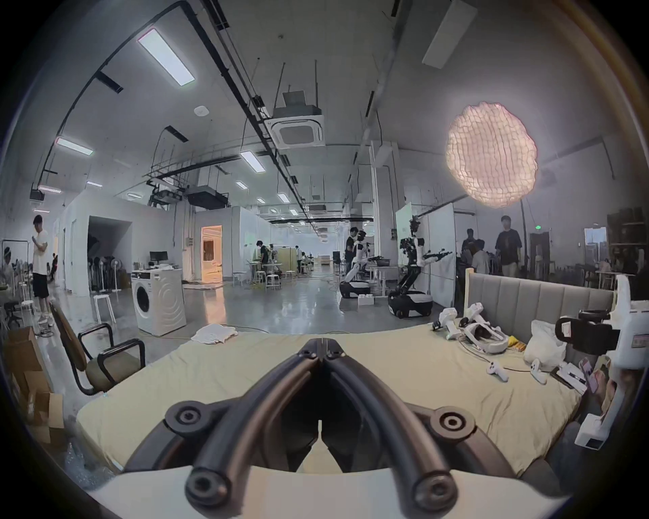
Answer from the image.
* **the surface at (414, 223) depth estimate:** 9.3 feet
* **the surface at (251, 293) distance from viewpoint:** 16.7 feet
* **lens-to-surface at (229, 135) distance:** 16.1 feet
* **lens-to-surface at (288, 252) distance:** 23.3 feet
